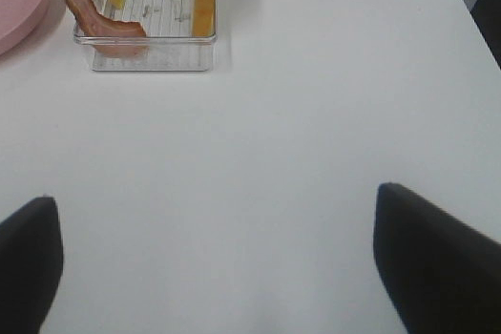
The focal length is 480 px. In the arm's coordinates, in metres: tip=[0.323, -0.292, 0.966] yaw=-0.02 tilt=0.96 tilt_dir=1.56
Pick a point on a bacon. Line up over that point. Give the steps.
Bacon: pixel (93, 23)
Going straight down, the gripper lands: below the picture
Offset right in the picture: about -0.106 m
Offset up in the picture: about 0.271 m
Picture right, in the arm's axes = (cos(yaw), sin(yaw)) = (cos(-0.02), sin(-0.02)) = (1.000, -0.020)
Picture up, in the arm's axes = (-sin(yaw), cos(yaw)) = (0.020, 1.000)
Move = offset right * picture right + offset up * picture up = -0.106 * (1.000, -0.020) + 0.271 * (0.020, 1.000) = (-0.101, 0.273) m
Target = tip + move = (0.323, -0.292) + (-0.101, 0.273) = (0.222, -0.019) m
Distance to move = sqrt((-0.101)^2 + 0.273^2) = 0.291 m
Lined up before moving (within 0.02 m)? 0.291 >= 0.02, so no
